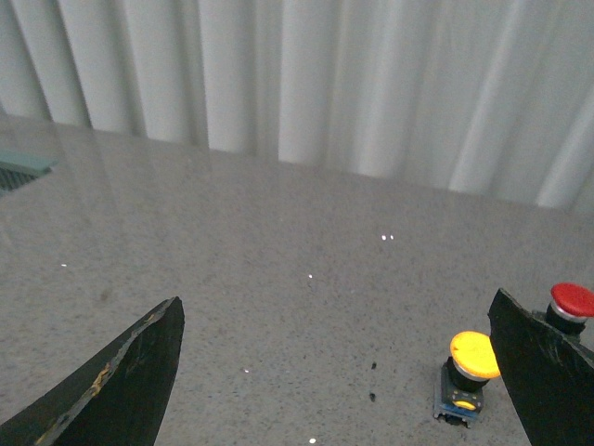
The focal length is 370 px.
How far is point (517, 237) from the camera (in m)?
0.531
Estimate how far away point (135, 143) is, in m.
0.784
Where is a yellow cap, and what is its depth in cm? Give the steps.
Location: (471, 348)
Opposite edges: (465, 330), (480, 378)
Apparent size = √((480 − 465)² + (378 − 330)²) = 50 px
Physical size ≈ 3.5 cm
Distance = focal length × physical size ÷ apparent size = 370 × 3.5 ÷ 50 = 25.9 cm
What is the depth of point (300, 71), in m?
0.628
